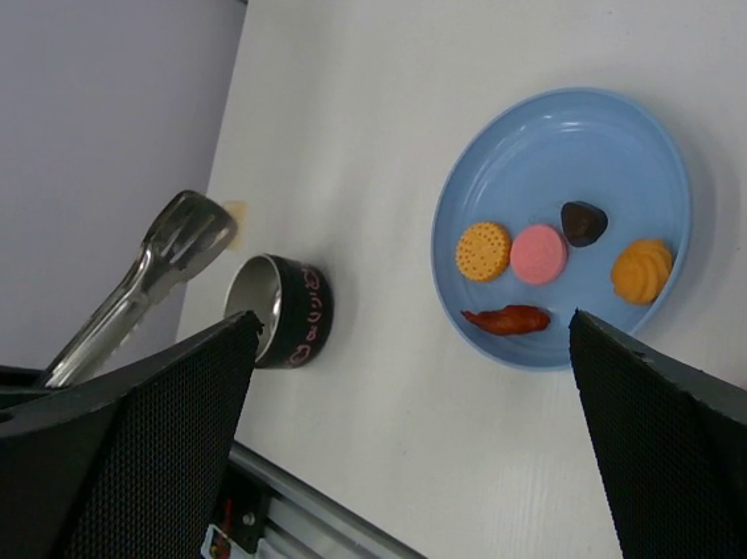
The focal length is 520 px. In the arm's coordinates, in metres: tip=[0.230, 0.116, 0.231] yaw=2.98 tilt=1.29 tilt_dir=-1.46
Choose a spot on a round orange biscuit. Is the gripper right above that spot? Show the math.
Round orange biscuit: pixel (483, 249)
Where the gripper would land: (672, 366)
Offset right in the image ≈ -0.122 m
Offset up in the image ≈ 0.095 m
Image right, in the arm's axes = (cos(yaw), sin(yaw)) = (cos(2.98), sin(2.98)) = (-0.987, 0.161)
Image up, in the arm's axes = (-sin(yaw), cos(yaw)) = (-0.161, -0.987)
Move = offset right * image right + offset up * image up = -0.122 * (-0.987, 0.161) + 0.095 * (-0.161, -0.987) = (0.105, -0.113) m
New position = tip + move = (0.230, 0.116) + (0.105, -0.113) = (0.335, 0.003) m
Length of the move = sqrt(0.105^2 + (-0.113)^2) = 0.154 m
Lined up (within 0.02 m)? 0.154 >= 0.02, so no
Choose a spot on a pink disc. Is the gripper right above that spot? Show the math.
Pink disc: pixel (538, 249)
Where the gripper would land: (672, 366)
Offset right in the image ≈ -0.077 m
Offset up in the image ≈ 0.087 m
Image right, in the arm's axes = (cos(yaw), sin(yaw)) = (cos(2.98), sin(2.98)) = (-0.987, 0.161)
Image up, in the arm's axes = (-sin(yaw), cos(yaw)) = (-0.161, -0.987)
Move = offset right * image right + offset up * image up = -0.077 * (-0.987, 0.161) + 0.087 * (-0.161, -0.987) = (0.062, -0.098) m
New position = tip + move = (0.230, 0.116) + (0.062, -0.098) = (0.292, 0.018) m
Length of the move = sqrt(0.062^2 + (-0.098)^2) = 0.116 m
Lined up (within 0.02 m)? 0.116 >= 0.02, so no
